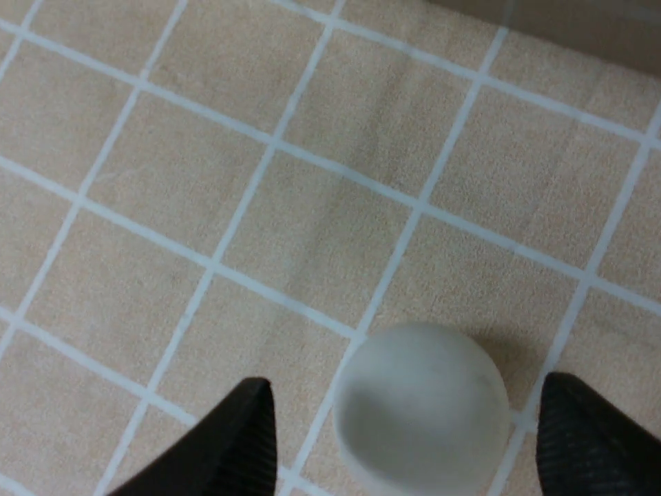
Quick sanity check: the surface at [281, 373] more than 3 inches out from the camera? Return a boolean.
True
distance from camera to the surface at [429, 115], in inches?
The depth is 7.1 inches.
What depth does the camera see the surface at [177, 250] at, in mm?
Around 195 millimetres.
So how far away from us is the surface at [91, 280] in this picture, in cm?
20.4 centimetres, roughly.
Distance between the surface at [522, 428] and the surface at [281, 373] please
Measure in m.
That's roughly 0.067 metres.
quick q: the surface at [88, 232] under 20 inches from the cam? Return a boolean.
True
